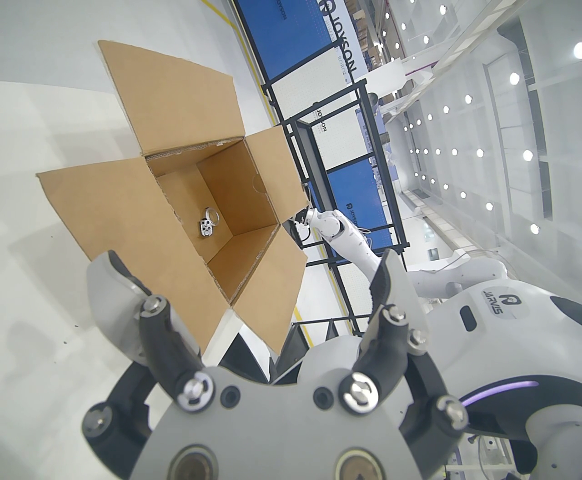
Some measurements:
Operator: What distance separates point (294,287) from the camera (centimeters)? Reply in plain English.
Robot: From the lens, point (294,287) is about 48.6 centimeters away.
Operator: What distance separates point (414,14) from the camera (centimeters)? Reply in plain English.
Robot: From the lens, point (414,14) is about 368.7 centimeters away.
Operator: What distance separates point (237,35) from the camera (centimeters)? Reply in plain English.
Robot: From the lens, point (237,35) is about 265.6 centimeters away.
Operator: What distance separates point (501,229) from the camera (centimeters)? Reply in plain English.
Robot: From the lens, point (501,229) is about 399.6 centimeters away.
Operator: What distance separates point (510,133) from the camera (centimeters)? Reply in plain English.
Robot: From the lens, point (510,133) is about 327.4 centimeters away.
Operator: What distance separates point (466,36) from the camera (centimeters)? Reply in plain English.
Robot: From the lens, point (466,36) is about 293.3 centimeters away.
